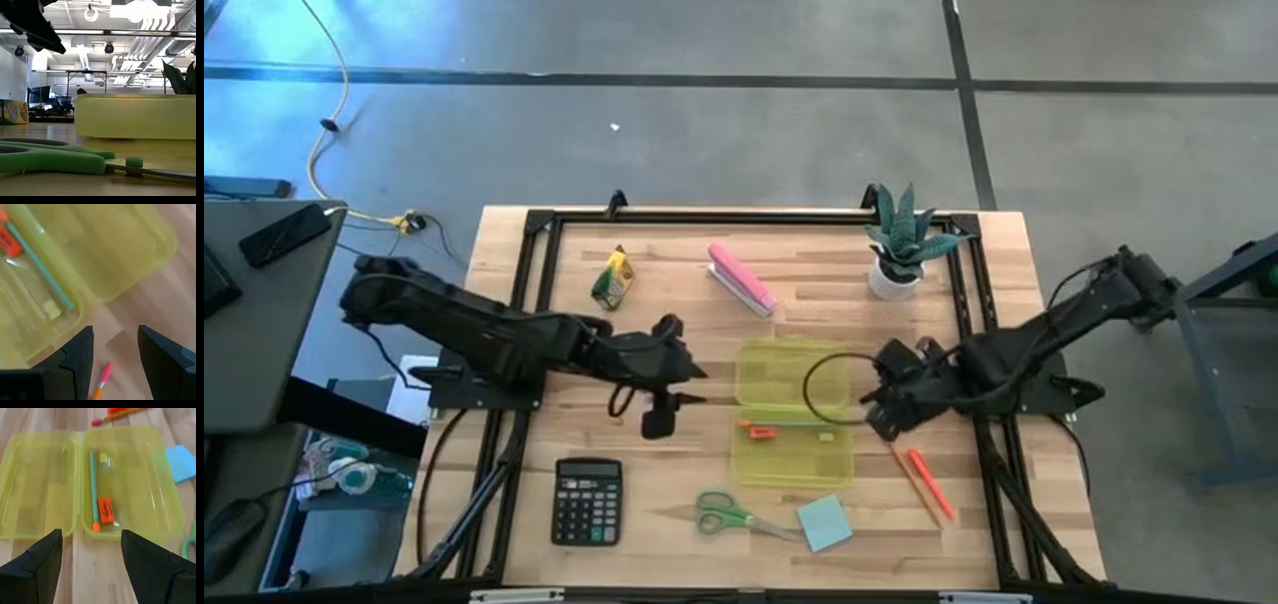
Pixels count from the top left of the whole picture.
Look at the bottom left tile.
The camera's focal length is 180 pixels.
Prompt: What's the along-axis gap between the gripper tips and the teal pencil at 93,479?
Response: 8.5 inches from the fingertips.

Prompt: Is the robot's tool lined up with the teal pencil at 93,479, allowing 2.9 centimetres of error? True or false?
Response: True.

